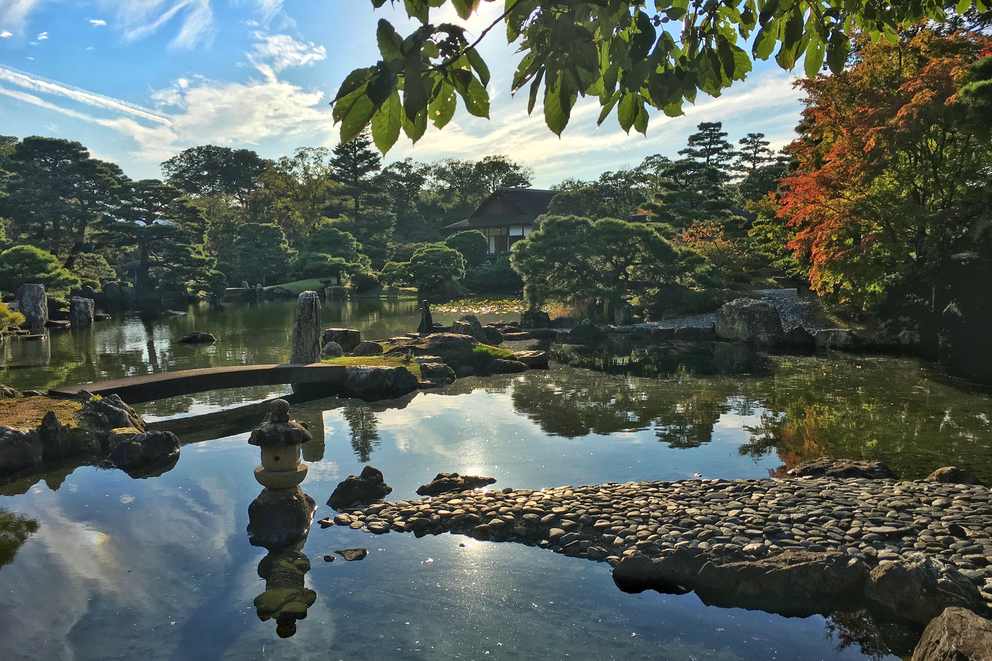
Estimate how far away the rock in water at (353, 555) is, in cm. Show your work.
Endpoints: (337, 553), (367, 551)
True span ≈ 23.6 cm
Apparent span = √((367 − 337)² + (553 − 551)²) = 30 px
Focal length ≈ 630 px
Distance from the camera = focal length × true span / apparent span = 630 × 23.6 / 30 = 495.6 cm
